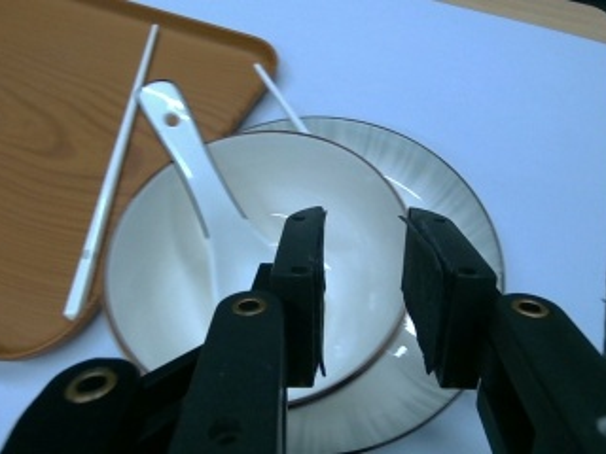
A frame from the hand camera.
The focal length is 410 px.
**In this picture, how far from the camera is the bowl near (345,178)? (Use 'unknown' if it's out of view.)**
The depth is 180 mm.

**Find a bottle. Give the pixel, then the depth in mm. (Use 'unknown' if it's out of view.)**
unknown

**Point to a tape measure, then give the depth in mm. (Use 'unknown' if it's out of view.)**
unknown

